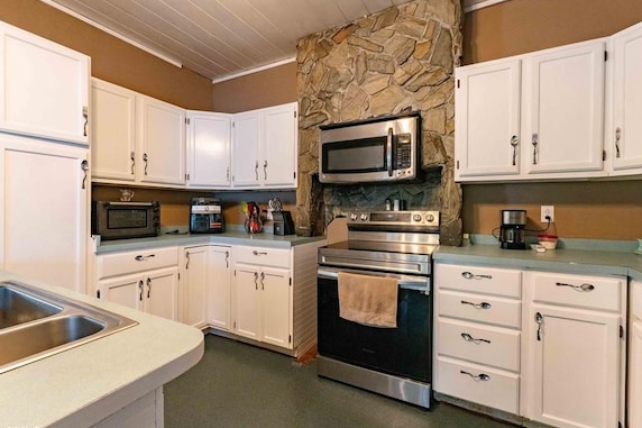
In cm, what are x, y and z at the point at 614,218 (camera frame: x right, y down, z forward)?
(189, 3, 201)

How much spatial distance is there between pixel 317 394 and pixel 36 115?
97.9 inches

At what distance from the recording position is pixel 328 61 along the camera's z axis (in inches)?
108

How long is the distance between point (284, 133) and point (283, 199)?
0.72 metres

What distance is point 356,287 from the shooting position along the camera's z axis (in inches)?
83.8

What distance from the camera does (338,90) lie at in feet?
8.83

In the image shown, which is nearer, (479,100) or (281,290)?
(479,100)

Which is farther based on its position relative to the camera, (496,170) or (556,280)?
(496,170)

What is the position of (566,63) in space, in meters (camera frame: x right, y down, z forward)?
(1.49, -0.92, 1.87)

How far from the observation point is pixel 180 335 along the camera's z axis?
2.55 feet

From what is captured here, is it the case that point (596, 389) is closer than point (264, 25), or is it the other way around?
point (596, 389)

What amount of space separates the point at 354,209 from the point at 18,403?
98.1 inches

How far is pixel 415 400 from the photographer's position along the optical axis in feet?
6.51

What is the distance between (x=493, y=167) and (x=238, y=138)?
235 cm

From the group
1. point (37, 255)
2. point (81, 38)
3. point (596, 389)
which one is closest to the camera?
point (596, 389)

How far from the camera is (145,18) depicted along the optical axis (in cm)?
257

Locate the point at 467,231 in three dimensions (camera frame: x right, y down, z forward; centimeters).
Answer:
(114, 14, 243)

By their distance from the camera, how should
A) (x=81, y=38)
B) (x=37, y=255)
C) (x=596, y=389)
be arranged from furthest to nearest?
(x=81, y=38)
(x=37, y=255)
(x=596, y=389)

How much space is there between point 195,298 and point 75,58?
2.05 meters

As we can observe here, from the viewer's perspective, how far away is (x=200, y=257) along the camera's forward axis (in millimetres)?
2927

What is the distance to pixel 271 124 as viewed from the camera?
3016mm

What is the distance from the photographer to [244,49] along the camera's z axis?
122 inches

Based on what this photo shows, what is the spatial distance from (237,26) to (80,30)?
1.27m
